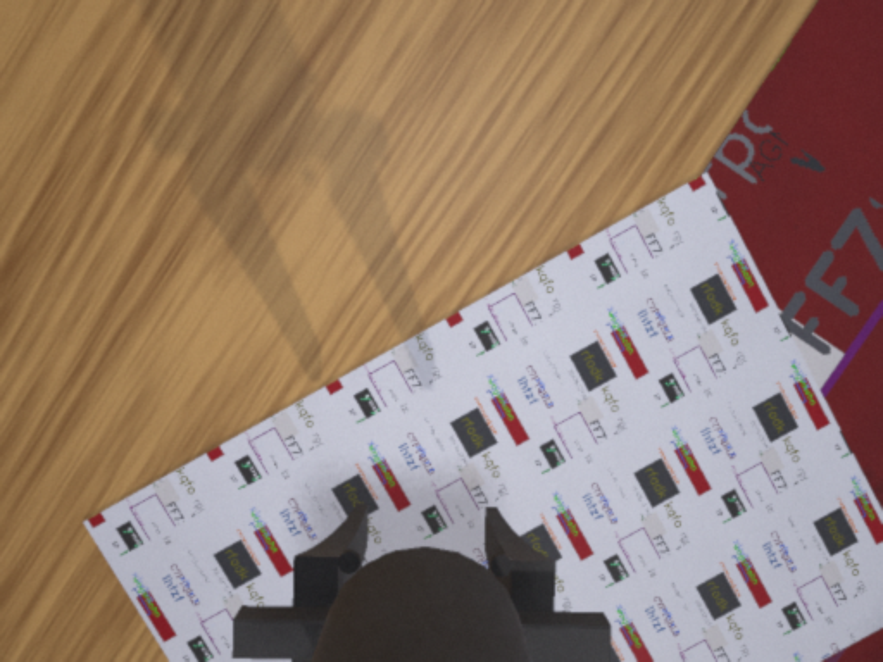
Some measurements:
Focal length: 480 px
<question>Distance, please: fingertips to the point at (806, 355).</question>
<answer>approximately 17.2cm</answer>
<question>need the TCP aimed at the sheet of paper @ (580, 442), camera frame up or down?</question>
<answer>up</answer>
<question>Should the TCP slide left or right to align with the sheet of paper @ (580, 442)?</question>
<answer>right</answer>
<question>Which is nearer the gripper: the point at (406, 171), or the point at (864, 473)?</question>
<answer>the point at (406, 171)</answer>
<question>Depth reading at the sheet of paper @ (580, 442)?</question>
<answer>approximately 20.2cm</answer>
